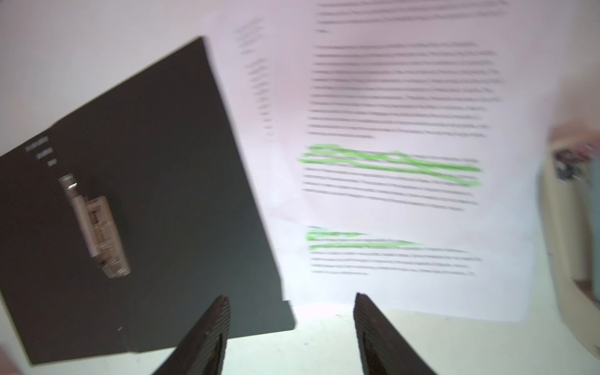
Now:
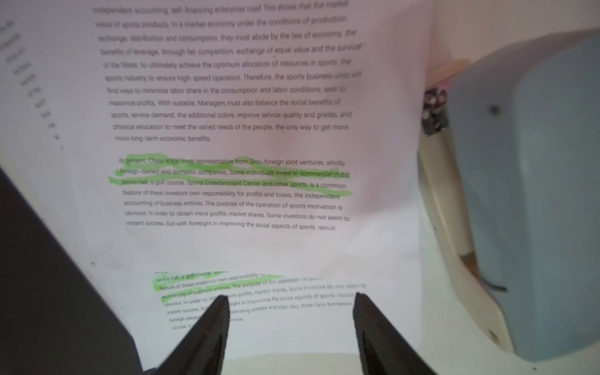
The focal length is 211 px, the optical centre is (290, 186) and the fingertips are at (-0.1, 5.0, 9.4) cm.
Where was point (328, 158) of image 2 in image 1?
[464, 156]
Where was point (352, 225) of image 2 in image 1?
[478, 208]
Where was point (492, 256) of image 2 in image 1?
out of view
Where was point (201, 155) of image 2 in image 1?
[365, 147]
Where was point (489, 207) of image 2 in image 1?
out of view
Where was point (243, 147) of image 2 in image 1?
[397, 144]
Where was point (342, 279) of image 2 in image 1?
[460, 250]
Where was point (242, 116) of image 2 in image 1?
[400, 123]
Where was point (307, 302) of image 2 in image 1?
[425, 267]
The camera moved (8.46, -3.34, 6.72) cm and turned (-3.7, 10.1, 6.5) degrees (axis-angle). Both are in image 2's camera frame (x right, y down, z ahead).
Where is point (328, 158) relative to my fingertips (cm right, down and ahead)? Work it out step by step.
In image 1: (464, 156)
Lens distortion: small
With the camera's turn undone = (464, 156) rotated by (3.7, -10.1, -6.5) degrees = (406, 131)
Disparity in x = 406 - 328 = 78 px
Pixels from centre = 406 - 290 = 116 px
Depth = (focal length * move right - pixels from centre * move ahead) / disparity = (211 * 8.46 - 116 * 6.72) / 78 = (1785.06 - 779.52) / 78 = 1005.54 / 78 = 12.9 cm
Right of the camera = (x - centre x) * depth / focal length = (328 - 290) * 12.9 / 211 = 2.3 cm
Down from the camera = (y - centre y) * depth / focal length = (158 - 186) * 12.9 / 211 = -1.7 cm
Offset = (right, down, depth) - fingertips = (2.3, -1.7, 12.9) - (-0.1, 5.0, 9.4) = (2.4, -6.7, 3.5) cm
Would closing now pinch that exact spot? no
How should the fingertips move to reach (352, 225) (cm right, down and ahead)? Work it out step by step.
In image 1: (478, 208)
Lens distortion: small
With the camera's turn undone = (478, 208) rotated by (3.7, -10.1, -6.5) degrees = (420, 176)
Disparity in x = 420 - 352 = 68 px
Pixels from centre = 420 - 290 = 130 px
Depth = (focal length * move right - pixels from centre * move ahead) / disparity = (211 * 8.46 - 130 * 6.72) / 68 = (1785.06 - 873.6) / 68 = 911.46 / 68 = 13.4 cm
Right of the camera ~ 4.0 cm
Down from the camera ~ 2.3 cm
Offset = (right, down, depth) - fingertips = (4.0, 2.3, 13.4) - (-0.1, 5.0, 9.4) = (4.1, -2.7, 4.0) cm
Would closing now pinch that exact spot? no
